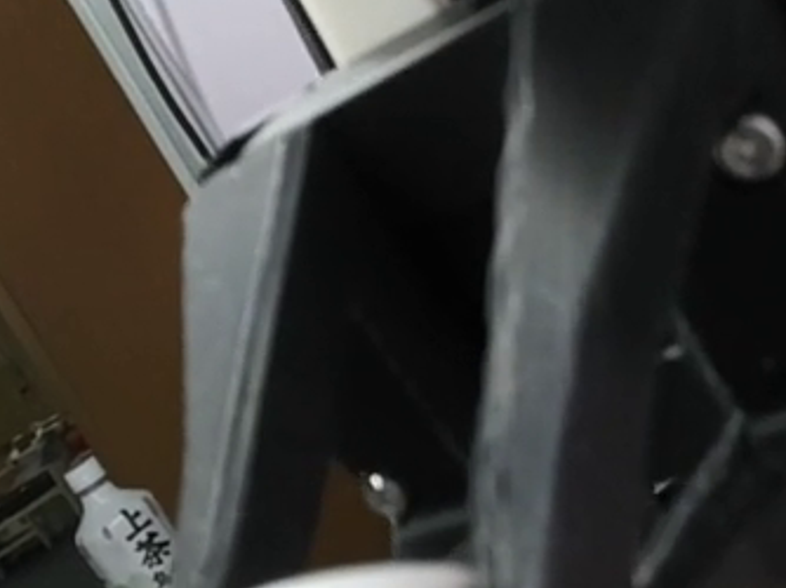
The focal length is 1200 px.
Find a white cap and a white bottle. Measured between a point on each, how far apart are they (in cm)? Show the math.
White cap: at (85, 473), depth ≈ 94.2 cm
White bottle: at (123, 535), depth ≈ 93.6 cm
Difference in the image plane ≈ 5.7 cm
Depth difference = 94.2 - 93.6 = 0.6 cm
Straight-line distance = √(difference in the image plane² + depth difference²) = √(5.7² + 0.6²) = 5.7 cm
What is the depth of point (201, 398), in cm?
12.6
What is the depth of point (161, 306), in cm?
158.3
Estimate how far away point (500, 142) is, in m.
0.138
